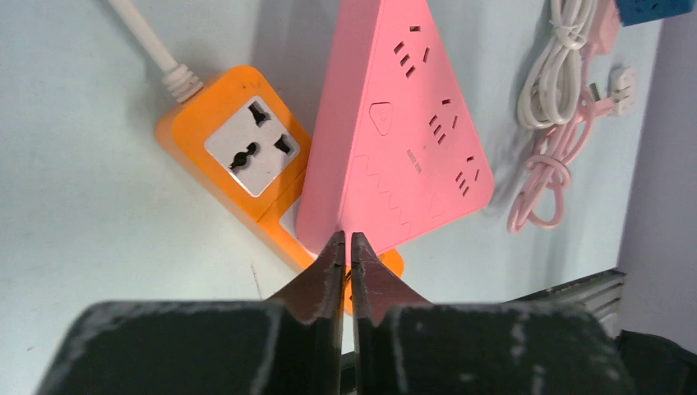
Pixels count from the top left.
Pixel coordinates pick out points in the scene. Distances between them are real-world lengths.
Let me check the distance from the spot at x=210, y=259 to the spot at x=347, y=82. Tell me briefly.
Best guess: 113 mm.
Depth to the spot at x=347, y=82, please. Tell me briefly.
Somewhere near 151 mm.
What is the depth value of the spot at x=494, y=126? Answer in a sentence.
I'd estimate 326 mm.
